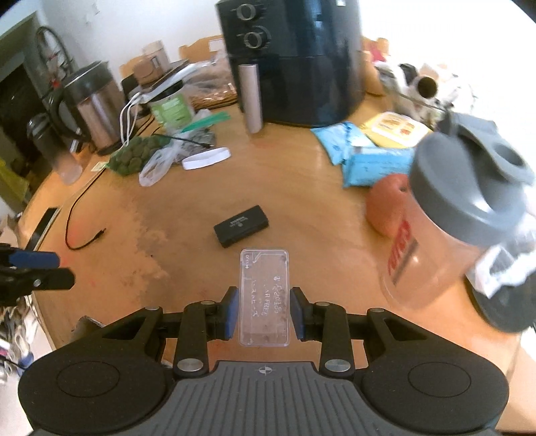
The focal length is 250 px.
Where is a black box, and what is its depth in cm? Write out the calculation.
Position in the image: (250, 221)
Edge pixels: (218, 238), (265, 214)
Span in the image = √((265 − 218)² + (238 − 214)²) = 53 px
True span ≈ 6.9 cm
Distance from the camera = focal length × true span ÷ span in the image = 250 × 6.9 ÷ 53 = 32.5 cm
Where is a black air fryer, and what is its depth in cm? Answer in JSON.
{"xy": [304, 46], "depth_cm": 32.5}
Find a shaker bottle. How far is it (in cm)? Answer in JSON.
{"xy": [468, 177], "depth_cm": 10.1}
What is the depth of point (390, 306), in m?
0.243
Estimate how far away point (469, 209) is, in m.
0.100
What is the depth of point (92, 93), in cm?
46.6
